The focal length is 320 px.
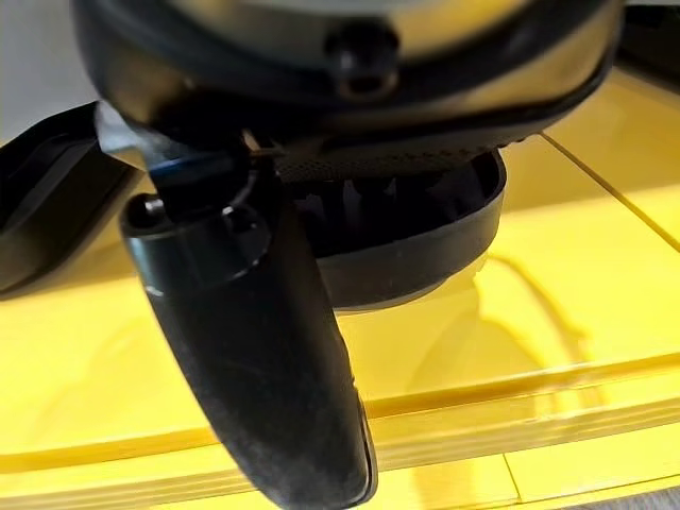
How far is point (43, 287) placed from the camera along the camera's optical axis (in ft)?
0.68

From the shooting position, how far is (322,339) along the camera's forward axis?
70 mm

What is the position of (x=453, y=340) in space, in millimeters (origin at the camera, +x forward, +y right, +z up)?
(137, 48, -33)

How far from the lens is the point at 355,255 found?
0.343 ft

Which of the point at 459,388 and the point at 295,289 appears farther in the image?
the point at 459,388

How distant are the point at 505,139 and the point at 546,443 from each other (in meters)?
0.12

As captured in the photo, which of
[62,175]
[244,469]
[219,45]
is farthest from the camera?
[62,175]

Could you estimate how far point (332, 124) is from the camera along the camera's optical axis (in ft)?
0.18

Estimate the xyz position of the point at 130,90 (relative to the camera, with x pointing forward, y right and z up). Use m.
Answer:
(0.053, -0.034, 0.028)

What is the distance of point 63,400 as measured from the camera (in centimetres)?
15.0

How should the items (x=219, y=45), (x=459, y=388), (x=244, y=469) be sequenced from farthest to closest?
1. (x=459, y=388)
2. (x=244, y=469)
3. (x=219, y=45)

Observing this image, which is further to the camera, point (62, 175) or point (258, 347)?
point (62, 175)

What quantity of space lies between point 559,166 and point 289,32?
21.3cm

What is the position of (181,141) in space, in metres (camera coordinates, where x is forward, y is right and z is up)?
(0.058, -0.029, 0.022)

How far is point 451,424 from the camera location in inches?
4.90

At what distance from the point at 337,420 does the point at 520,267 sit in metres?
0.12

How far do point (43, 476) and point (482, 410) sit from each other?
0.19 meters

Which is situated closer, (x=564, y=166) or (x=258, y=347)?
(x=258, y=347)

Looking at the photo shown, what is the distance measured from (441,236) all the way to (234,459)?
0.09 meters

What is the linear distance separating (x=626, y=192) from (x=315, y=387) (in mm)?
204

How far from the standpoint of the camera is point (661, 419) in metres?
0.12

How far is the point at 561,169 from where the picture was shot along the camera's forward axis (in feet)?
0.65

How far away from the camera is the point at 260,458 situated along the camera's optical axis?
7.3 cm
